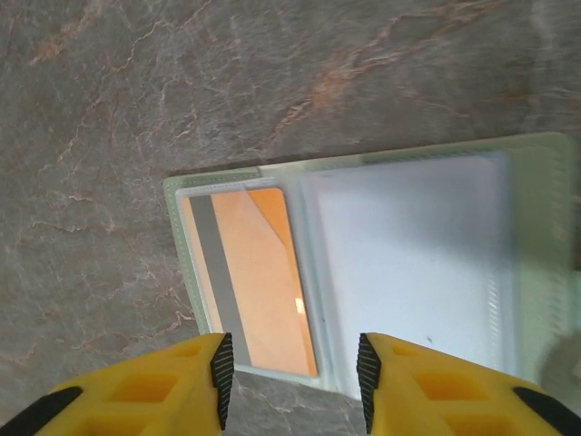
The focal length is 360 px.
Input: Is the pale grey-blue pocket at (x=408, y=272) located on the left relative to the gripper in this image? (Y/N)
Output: N.
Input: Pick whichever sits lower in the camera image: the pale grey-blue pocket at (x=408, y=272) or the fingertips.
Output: The fingertips.
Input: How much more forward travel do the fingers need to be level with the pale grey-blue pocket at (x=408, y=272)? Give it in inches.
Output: 1.3
